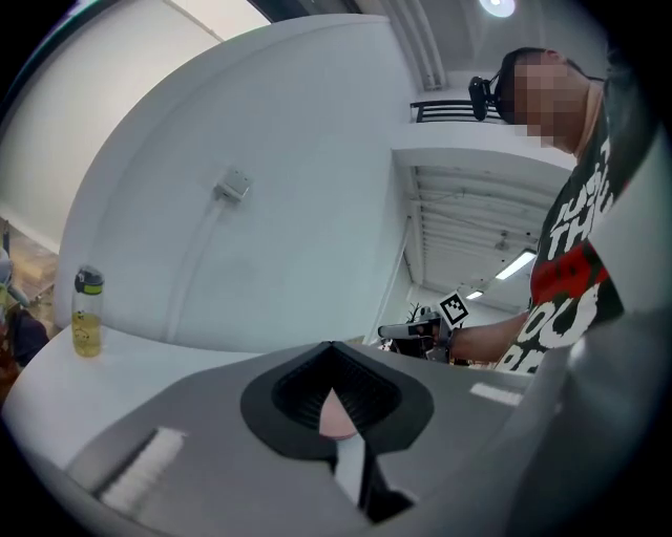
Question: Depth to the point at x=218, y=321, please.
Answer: approx. 45.6cm

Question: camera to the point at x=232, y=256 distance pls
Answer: approx. 46.2cm

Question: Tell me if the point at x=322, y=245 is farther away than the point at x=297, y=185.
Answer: yes

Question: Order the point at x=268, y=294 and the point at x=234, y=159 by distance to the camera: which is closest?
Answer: the point at x=234, y=159

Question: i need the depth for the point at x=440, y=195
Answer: approx. 174.5cm

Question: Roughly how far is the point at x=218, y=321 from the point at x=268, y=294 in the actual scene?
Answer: approx. 21.1cm

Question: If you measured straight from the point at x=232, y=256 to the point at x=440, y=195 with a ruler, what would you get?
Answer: approx. 232.1cm

